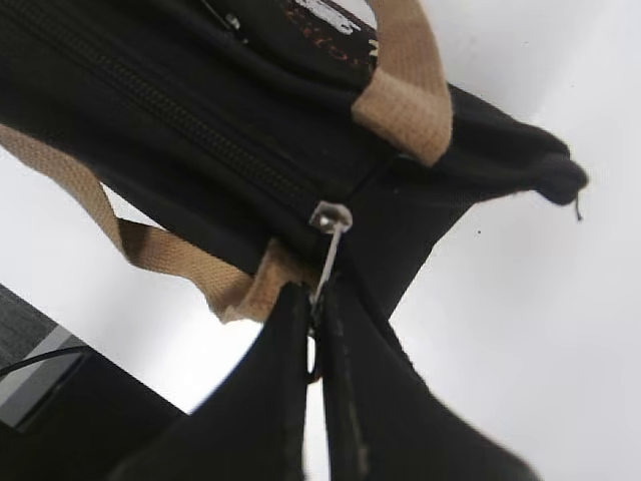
Input: From where this photo was taken, how far away is point (585, 57) in inches?
Output: 10.4 inches
Input: what depth is point (255, 388) at
Answer in inches.
Output: 3.0 inches
Input: I want to know how far point (130, 335) is from point (255, 388). Answer in inches.
Output: 11.8 inches
